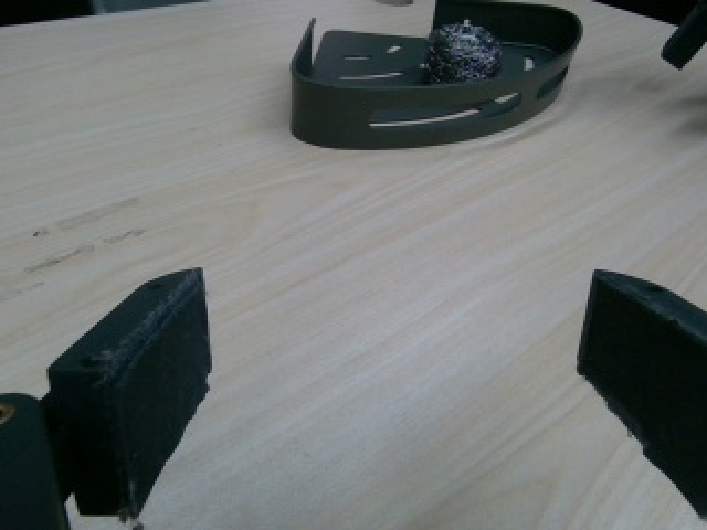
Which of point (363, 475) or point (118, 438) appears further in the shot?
point (363, 475)

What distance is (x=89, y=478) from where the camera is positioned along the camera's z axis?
66 mm

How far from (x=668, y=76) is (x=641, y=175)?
194mm

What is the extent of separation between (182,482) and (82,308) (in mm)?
93

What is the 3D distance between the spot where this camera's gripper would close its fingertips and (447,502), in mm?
84

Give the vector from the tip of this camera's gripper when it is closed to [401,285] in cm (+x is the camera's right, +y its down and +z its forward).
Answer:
(1.2, 0.2, 11.0)

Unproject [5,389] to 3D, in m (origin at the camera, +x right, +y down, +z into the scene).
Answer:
(-0.127, 0.045, 0.173)

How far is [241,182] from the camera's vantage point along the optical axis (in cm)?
27.4

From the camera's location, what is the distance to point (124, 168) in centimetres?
27.7

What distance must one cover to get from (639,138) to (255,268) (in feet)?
0.960

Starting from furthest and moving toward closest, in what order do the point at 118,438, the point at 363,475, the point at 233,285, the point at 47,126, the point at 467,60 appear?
the point at 467,60 → the point at 47,126 → the point at 233,285 → the point at 363,475 → the point at 118,438

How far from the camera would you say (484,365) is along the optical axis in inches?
7.65

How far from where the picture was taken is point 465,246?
246 mm

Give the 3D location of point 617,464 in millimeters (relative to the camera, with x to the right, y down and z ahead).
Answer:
(93, 70, 167)

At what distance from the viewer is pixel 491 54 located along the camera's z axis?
1.157 feet

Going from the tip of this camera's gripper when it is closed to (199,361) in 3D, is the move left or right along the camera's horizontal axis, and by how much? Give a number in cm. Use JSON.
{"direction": "left", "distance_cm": 3.9}

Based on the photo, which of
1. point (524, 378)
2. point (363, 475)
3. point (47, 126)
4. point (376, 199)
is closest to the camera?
point (363, 475)

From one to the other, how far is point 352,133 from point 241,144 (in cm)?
7.0

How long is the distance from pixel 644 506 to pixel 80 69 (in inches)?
17.22

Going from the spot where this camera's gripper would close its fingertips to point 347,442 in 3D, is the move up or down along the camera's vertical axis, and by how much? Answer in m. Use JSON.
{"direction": "down", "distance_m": 0.055}

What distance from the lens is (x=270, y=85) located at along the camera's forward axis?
1.202ft

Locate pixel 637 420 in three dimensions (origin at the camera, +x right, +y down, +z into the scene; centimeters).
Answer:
(5.1, 2.8, 8.5)

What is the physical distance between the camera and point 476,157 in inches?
12.17

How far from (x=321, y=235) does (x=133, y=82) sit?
221mm

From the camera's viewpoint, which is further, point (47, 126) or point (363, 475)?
point (47, 126)

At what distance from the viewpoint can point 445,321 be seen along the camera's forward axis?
0.209 metres
